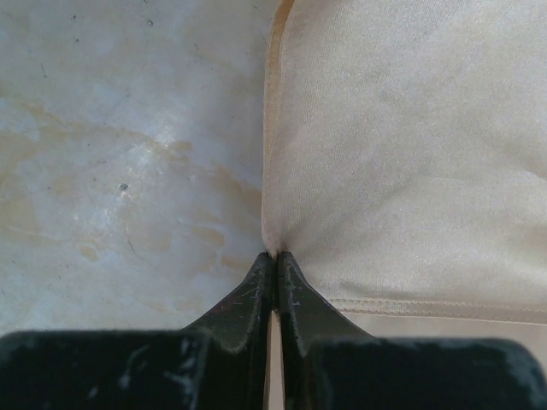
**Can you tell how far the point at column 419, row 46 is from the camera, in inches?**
5in.

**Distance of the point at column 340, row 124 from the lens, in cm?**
14cm.

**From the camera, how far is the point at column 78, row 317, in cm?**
15cm.

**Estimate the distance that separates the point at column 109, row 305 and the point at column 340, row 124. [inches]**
5in.

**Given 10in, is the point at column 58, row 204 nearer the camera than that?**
Yes.

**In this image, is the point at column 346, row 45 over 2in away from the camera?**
Yes.

